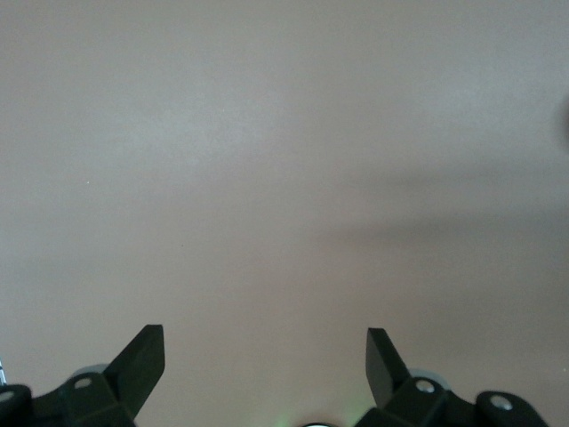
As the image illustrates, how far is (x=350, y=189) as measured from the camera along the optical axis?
600 mm

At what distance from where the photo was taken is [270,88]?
22.81 inches

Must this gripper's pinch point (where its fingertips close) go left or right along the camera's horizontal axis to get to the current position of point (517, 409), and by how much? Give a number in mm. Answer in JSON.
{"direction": "right", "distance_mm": 73}

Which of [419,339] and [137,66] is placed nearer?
[137,66]

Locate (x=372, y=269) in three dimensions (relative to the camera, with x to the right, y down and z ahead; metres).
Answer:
(0.153, 0.093, 0.621)

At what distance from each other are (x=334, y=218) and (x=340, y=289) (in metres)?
0.133

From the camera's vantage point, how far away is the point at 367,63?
1.853 ft

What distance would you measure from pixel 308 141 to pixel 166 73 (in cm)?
26.9

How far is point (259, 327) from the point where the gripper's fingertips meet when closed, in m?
0.512

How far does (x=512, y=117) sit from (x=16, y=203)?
0.892m

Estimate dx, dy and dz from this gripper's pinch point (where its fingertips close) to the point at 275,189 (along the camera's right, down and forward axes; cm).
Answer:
(-1.1, -11.2, 44.3)

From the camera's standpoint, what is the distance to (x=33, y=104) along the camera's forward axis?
0.603 m

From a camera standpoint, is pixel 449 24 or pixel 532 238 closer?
pixel 449 24

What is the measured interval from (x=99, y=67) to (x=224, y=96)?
0.731 ft

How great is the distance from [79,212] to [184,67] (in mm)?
327

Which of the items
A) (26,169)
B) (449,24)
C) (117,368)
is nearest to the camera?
(117,368)

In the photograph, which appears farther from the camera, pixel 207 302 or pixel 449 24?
pixel 207 302

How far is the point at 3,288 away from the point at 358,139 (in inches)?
28.85

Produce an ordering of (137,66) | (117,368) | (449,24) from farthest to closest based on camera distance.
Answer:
1. (137,66)
2. (449,24)
3. (117,368)

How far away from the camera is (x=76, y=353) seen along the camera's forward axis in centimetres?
68.3

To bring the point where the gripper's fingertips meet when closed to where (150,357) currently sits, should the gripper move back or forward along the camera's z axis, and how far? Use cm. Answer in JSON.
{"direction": "back", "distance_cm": 2.6}

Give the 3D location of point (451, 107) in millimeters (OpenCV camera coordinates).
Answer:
(273, -183, 569)

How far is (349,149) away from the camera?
58.9cm

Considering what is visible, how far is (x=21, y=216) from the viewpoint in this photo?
0.640 metres

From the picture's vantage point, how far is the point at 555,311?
61.3cm

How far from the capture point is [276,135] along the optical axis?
1.943ft

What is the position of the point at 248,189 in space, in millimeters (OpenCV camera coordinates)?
(-68, -50, 610)
